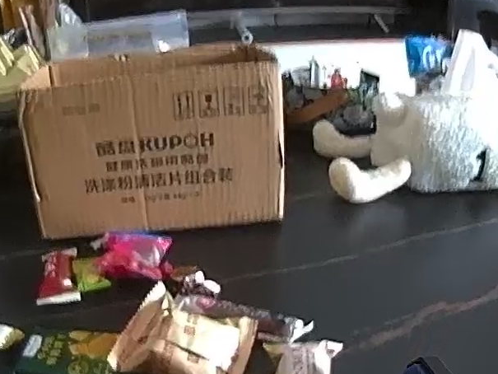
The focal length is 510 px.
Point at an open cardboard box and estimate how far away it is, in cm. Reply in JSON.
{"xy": [153, 142], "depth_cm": 44.1}
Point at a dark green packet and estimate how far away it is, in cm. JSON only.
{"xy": [67, 357], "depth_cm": 32.9}
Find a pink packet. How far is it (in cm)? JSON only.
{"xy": [133, 254], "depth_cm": 41.0}
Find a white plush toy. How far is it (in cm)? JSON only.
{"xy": [454, 142], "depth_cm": 48.4}
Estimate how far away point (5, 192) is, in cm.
60.7
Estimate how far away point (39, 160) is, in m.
0.442
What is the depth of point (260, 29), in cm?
175.6
